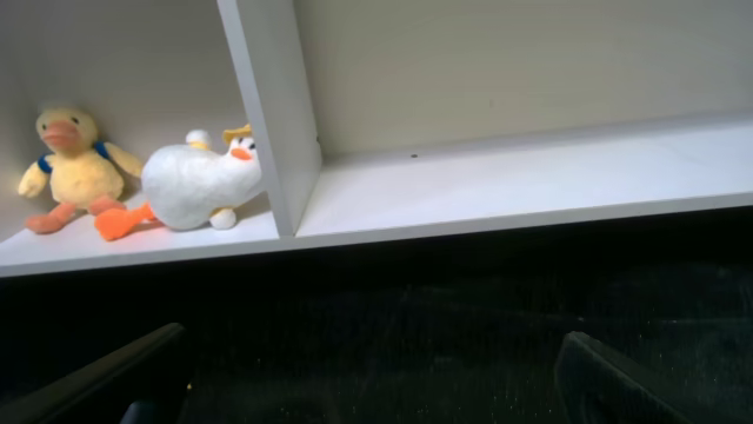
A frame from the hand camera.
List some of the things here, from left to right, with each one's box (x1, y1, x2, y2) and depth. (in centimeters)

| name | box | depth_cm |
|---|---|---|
| yellow plush duck | [19, 108, 144, 234] | 39.6 |
| white plush duck | [95, 125, 264, 240] | 32.8 |

